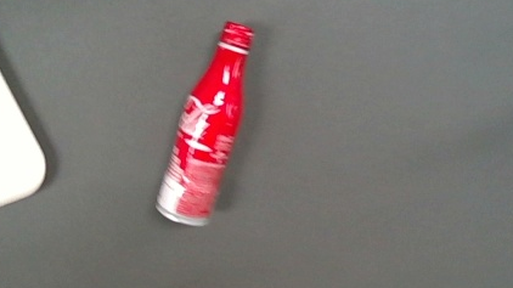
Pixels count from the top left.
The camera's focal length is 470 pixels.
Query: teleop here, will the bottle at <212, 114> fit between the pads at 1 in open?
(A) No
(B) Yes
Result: (A) No
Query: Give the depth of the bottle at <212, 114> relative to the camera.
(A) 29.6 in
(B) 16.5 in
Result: (B) 16.5 in
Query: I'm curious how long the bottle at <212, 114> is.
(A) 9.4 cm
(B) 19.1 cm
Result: (B) 19.1 cm
